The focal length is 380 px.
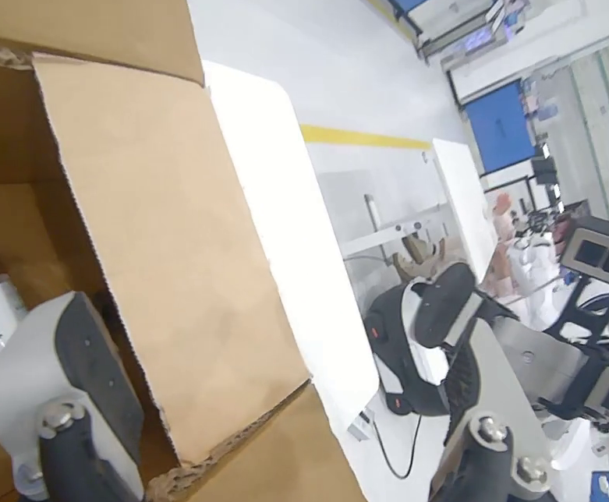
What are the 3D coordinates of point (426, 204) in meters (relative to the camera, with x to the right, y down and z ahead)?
(1.142, -0.425, 3.643)

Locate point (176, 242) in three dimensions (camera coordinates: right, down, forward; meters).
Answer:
(-0.076, -0.005, 0.221)

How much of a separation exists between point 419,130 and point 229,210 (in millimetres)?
4263

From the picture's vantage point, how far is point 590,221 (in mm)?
272

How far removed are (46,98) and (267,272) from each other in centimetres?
16.5

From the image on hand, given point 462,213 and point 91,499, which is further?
point 462,213

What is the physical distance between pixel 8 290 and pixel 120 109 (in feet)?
0.47

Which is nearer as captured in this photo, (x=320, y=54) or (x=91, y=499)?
(x=91, y=499)

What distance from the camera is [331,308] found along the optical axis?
25.90 inches

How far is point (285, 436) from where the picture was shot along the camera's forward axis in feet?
0.77

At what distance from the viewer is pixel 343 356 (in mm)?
649

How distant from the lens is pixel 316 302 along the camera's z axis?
627 millimetres

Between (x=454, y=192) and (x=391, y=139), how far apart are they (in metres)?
1.92

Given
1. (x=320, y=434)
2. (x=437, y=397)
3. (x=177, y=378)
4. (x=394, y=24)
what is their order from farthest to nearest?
1. (x=394, y=24)
2. (x=437, y=397)
3. (x=320, y=434)
4. (x=177, y=378)

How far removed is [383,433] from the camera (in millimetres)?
1860

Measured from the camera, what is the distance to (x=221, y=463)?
0.20m

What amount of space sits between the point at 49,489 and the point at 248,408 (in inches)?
6.96

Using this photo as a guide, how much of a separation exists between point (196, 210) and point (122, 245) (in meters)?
0.06

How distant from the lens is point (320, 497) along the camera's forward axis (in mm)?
234

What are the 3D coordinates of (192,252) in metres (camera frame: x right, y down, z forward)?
(-0.069, 0.000, 0.228)

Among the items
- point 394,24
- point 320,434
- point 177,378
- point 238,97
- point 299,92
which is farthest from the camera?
point 394,24

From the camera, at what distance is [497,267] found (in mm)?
1940

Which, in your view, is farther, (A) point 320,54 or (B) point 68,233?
(A) point 320,54
